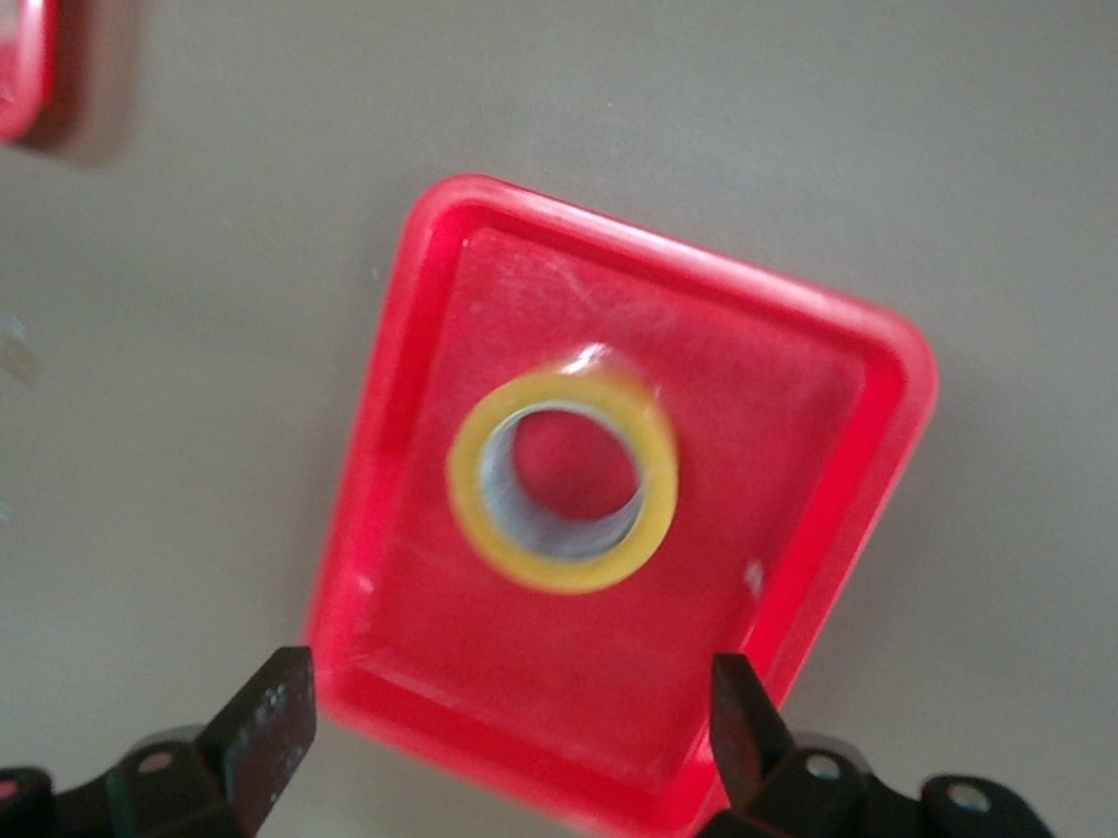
Estimate how far from the lens the red tray at (x=561, y=699) is.
41.4 centimeters

I'm curious how wide the tape roll at (x=556, y=554) is.
11.3 centimeters

What's the depth to the tape roll at (x=556, y=554)?
34.6 centimeters

